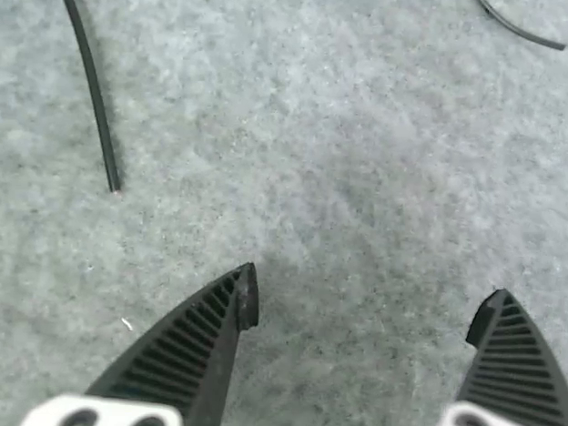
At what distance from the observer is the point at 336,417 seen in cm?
14.7

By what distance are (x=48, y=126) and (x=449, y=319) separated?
166mm

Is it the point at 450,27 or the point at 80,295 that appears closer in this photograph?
the point at 80,295

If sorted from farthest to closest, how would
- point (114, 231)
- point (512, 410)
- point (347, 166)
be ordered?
point (347, 166) > point (114, 231) > point (512, 410)

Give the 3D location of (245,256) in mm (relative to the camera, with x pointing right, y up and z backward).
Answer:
(-14, -16, -148)

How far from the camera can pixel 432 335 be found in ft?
0.544

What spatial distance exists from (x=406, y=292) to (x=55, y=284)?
4.96 inches

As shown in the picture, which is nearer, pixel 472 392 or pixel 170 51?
pixel 472 392

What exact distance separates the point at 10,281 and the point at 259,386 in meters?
0.084

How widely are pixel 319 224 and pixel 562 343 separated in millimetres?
131

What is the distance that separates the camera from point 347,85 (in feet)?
0.583

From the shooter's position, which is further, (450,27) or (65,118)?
(450,27)

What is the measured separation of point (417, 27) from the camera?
0.649 feet

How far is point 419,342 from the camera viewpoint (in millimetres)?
163

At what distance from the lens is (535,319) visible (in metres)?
0.184

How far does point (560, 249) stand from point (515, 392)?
5.81 inches

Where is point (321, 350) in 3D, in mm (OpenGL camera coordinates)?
(14, -50, -150)

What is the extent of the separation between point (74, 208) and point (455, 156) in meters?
0.159

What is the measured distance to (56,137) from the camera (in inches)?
5.37

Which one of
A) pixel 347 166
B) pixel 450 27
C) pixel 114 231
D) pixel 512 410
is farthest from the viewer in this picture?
pixel 450 27

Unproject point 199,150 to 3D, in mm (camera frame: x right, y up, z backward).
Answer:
(-31, 23, -150)

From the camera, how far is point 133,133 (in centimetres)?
14.4

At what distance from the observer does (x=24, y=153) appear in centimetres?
13.2
